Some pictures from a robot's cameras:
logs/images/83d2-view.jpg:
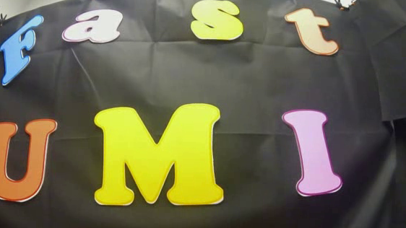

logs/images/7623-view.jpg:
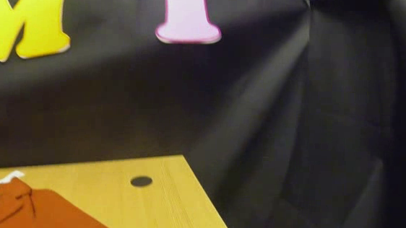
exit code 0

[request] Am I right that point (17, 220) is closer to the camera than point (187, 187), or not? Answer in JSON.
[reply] {"estimate": true}
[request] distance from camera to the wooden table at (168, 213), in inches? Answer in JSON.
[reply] {"estimate_in": 16.0}
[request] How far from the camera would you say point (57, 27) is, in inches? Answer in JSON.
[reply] {"estimate_in": 18.4}
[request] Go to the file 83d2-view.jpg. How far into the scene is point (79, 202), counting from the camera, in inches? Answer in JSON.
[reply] {"estimate_in": 21.2}
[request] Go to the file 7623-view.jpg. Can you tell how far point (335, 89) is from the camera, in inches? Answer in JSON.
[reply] {"estimate_in": 23.0}
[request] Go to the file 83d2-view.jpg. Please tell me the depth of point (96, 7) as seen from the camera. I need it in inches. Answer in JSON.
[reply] {"estimate_in": 30.8}
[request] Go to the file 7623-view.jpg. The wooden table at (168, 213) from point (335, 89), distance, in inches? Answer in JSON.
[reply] {"estimate_in": 22.5}
